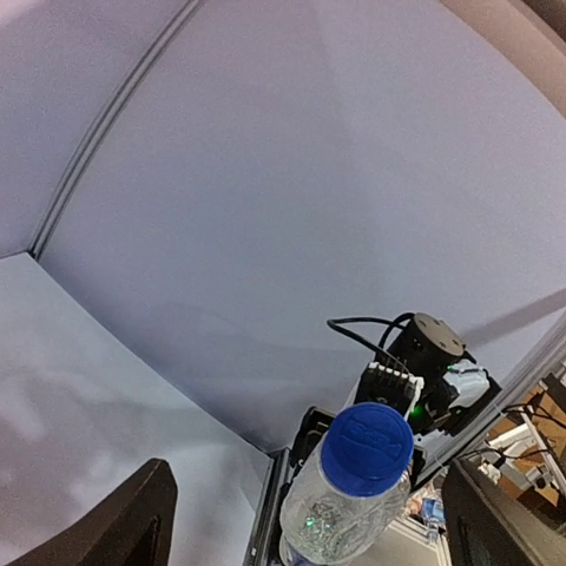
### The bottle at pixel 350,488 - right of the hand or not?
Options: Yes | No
Yes

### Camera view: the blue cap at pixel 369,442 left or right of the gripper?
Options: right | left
right

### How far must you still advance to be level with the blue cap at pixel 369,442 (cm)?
2.6 cm

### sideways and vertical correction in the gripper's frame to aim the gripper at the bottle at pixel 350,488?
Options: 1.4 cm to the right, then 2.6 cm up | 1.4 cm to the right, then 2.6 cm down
1.4 cm to the right, then 2.6 cm down

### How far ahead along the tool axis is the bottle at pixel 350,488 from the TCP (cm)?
1.6 cm

